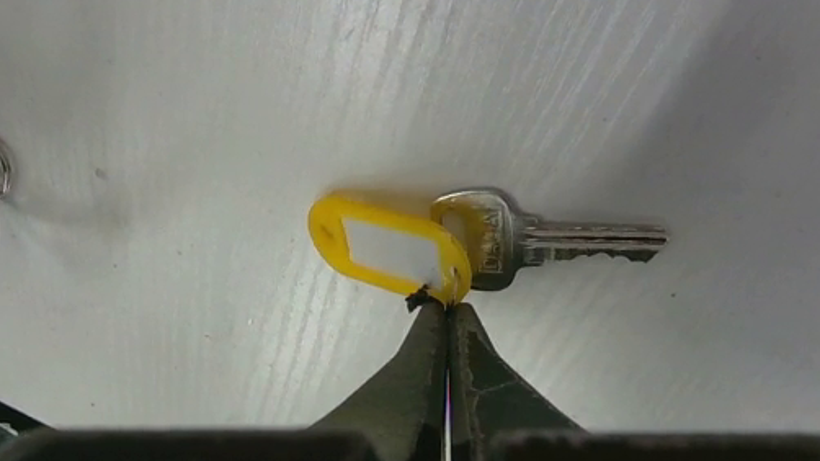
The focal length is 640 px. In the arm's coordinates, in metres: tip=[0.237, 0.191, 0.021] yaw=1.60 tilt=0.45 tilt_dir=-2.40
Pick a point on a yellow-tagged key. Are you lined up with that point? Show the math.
Yellow-tagged key: at (389, 249)
Going straight down, the gripper lands at: (458, 297)
Error right in the picture ≈ -0.019 m
Error up in the picture ≈ 0.008 m
Picture right, in the arm's axes = (cos(yaw), sin(yaw)) = (cos(1.60), sin(1.60)) = (-0.029, 1.000)
Picture up, in the arm's axes = (-sin(yaw), cos(yaw)) = (-1.000, -0.029)
Move = error right × picture right + error up × picture up = -0.019 × (-0.029, 1.000) + 0.008 × (-1.000, -0.029) = (-0.007, -0.019) m
New position = tip + move = (0.237, 0.191) + (-0.007, -0.019) = (0.230, 0.172) m
Distance to move = √((-0.007)² + (-0.019)²) = 0.02025 m
Lined up (within 0.02 m)? 0.02025 ≥ 0.02, so no
